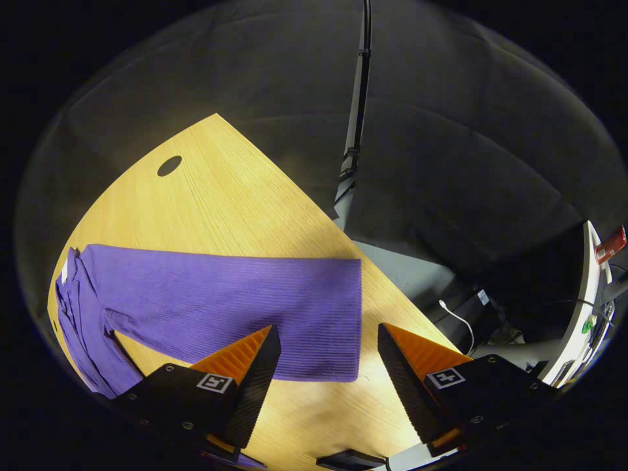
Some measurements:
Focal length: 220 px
How far is the wooden table at 230,190 from where the picture was taken? 25.7 centimetres
How far is the spot at 183,290 from where the picture was taken? 19.3 centimetres
How far is the purple garment at 210,301 from where the picture was taken? 18.5 centimetres
How far is the spot at 451,244 from where the picture was taken? 72.2 centimetres
How far is the spot at 180,322 from where the picture was taken? 17.3 centimetres
How far is the spot at 193,372 from where the picture was taken? 6.5 centimetres
